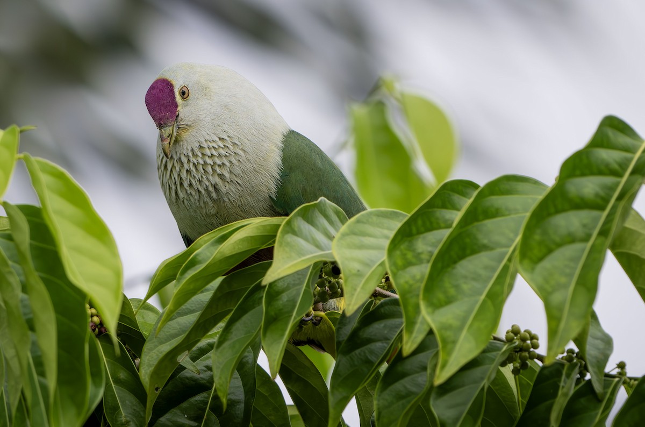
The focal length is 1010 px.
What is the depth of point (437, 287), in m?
0.531
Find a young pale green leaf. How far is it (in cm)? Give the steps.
Location: (477, 269)
Endpoints: (436, 382), (511, 175)
Span in the image = √((511 − 436)² + (382 − 175)²) = 220 px
Actual span ≈ 11.7 cm
Distance = focal length × actual span ÷ span in the image = 1010 × 11.7 ÷ 220 = 53.7 cm
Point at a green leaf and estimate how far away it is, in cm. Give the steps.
Location: (36, 300)
Endpoints: (13, 205), (51, 406)
Span in the image = √((51 − 13)² + (406 − 205)²) = 205 px
Actual span ≈ 10.7 cm
Distance = focal length × actual span ÷ span in the image = 1010 × 10.7 ÷ 205 = 52.7 cm
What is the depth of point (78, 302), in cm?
54.8
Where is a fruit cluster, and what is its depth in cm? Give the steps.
Location: (520, 348)
Endpoints: (516, 375), (523, 329)
Span in the image = √((523 − 516)² + (375 − 329)²) = 47 px
Actual span ≈ 2.9 cm
Distance = focal length × actual span ÷ span in the image = 1010 × 2.9 ÷ 47 = 62.3 cm
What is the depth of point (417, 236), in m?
0.569
